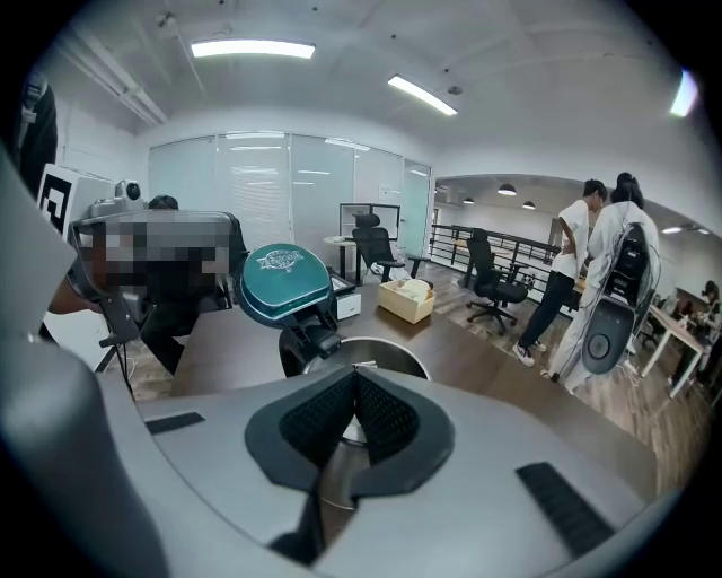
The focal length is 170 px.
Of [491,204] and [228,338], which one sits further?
[491,204]

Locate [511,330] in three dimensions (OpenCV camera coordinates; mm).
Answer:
(1854, 542, 1626)

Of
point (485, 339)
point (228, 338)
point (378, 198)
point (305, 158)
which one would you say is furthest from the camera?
point (378, 198)

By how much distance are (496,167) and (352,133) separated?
2.77 m

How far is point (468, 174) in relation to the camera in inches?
112.77

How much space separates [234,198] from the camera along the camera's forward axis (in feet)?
6.65

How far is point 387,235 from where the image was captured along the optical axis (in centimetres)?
191.9

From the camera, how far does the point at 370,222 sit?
1777 mm

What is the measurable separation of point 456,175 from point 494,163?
897mm

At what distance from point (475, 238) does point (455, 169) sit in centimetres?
249.9

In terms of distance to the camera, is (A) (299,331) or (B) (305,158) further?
(B) (305,158)

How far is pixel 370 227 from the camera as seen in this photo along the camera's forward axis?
179.4 centimetres

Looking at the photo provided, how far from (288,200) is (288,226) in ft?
1.35

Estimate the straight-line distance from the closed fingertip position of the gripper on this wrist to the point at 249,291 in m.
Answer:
0.09

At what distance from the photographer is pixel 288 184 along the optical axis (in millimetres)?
2325

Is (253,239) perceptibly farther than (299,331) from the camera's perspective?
Yes

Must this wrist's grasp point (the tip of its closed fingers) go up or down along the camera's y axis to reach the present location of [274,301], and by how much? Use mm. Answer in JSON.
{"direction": "up", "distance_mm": 40}

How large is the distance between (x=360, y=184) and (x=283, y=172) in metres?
1.34

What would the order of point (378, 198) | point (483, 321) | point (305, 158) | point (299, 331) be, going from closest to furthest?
1. point (299, 331)
2. point (483, 321)
3. point (305, 158)
4. point (378, 198)

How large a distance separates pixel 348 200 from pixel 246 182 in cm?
167.8

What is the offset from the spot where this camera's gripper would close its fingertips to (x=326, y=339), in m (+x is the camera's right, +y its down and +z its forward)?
(-0.020, -0.008, 0.033)

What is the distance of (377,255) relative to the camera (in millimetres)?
1737

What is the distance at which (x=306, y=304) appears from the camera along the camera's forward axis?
0.15 meters

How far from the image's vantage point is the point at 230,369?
31.5 centimetres

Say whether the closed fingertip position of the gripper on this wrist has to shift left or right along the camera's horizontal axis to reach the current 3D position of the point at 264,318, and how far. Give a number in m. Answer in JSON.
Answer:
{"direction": "left", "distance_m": 0.070}

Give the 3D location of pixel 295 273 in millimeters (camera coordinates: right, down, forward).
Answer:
(-58, -11, 151)

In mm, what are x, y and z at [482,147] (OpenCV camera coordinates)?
(2476, -2763, 2404)
